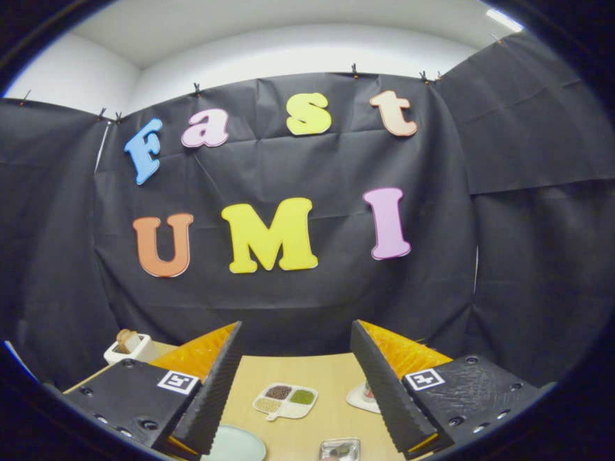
> What is the distance between the camera and the point at column 445, row 236? Answer in a sentence.
The depth is 77.3 cm.
> Depth of the point at column 444, row 305 from the viewer? Tell me briefly.
Somewhere near 78.0 cm.
> Estimate how far the point at column 480, row 313 lies from the point at column 445, row 236 in the physical scene. Tell me briefly.
Roughly 45.8 cm.
> What distance separates the point at column 263, row 205 from the camera? Answer in a sentence.
I'd estimate 79.4 cm.
> How far into the scene is the point at column 146, row 323, counting from the camera? Answer in a sentence.
The depth is 77.7 cm.
> What's the camera depth reading for the point at column 240, row 253? Answer in a sentence.
It's about 79.4 cm away.
> What's the camera depth reading for the point at column 480, row 313? Tell me briefly.
Somewhere near 70.6 cm.
